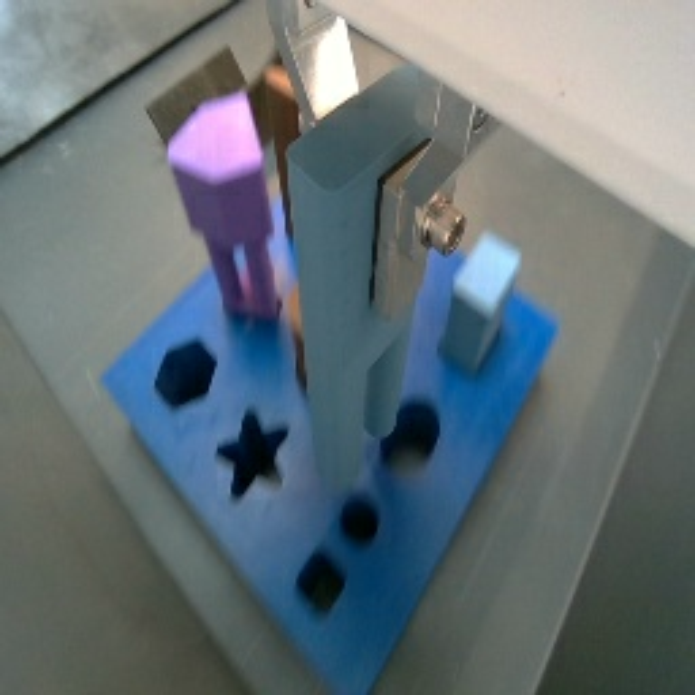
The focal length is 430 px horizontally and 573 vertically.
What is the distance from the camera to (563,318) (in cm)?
35.8

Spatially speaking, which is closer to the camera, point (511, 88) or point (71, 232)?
point (511, 88)

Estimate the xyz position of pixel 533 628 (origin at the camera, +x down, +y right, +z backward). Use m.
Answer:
(0.128, 0.119, -0.259)

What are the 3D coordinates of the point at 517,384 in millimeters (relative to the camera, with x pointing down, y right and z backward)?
(16, 116, -276)

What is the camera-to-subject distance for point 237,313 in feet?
1.023

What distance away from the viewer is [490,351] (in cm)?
28.8

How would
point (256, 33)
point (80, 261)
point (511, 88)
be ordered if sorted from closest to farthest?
point (511, 88) → point (80, 261) → point (256, 33)

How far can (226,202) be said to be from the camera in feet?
0.765

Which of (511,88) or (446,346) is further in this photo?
(446,346)

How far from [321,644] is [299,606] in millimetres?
18

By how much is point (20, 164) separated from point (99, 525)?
1.267ft

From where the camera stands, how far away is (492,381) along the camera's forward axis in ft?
0.911

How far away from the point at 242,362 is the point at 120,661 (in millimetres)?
146

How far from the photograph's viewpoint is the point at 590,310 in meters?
0.361

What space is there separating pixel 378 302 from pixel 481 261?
132 millimetres

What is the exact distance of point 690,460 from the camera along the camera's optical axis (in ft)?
0.802

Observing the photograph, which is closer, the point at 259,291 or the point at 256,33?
the point at 259,291

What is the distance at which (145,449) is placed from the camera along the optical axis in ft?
1.060

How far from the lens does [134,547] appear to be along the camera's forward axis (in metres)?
0.277

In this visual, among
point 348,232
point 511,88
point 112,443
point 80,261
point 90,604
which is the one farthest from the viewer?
point 80,261

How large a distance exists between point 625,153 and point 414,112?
0.068m

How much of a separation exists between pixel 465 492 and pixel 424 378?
0.062 metres

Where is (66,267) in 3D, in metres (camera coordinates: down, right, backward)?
(-0.061, -0.266, -0.410)
